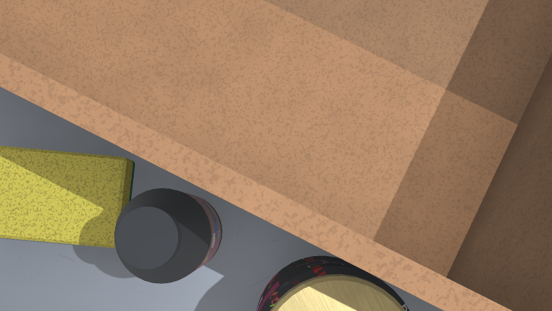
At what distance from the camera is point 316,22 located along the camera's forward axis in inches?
18.76

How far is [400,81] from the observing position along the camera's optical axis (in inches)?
18.62

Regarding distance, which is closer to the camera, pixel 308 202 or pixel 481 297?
pixel 481 297

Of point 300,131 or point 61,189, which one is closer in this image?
point 61,189

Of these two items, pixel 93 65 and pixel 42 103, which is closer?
pixel 42 103

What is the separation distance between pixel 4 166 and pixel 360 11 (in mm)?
263

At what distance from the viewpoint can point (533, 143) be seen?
41.9 cm

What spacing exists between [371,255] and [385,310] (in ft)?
0.327

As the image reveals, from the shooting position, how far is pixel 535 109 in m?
0.449

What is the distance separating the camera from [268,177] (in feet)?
1.529

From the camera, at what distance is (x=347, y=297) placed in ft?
1.102

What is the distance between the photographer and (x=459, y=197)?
465 mm

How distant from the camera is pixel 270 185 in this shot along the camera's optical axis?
1.528 ft

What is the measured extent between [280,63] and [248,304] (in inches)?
6.61

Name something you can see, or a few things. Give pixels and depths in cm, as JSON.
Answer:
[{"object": "bottle", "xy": [166, 235], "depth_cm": 32.6}]

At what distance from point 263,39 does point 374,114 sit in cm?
9.4

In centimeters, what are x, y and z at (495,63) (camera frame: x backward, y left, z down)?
(-47.4, -15.5, -6.4)

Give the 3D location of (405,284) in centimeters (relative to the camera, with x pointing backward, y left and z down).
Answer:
(-24.5, -4.7, 4.7)
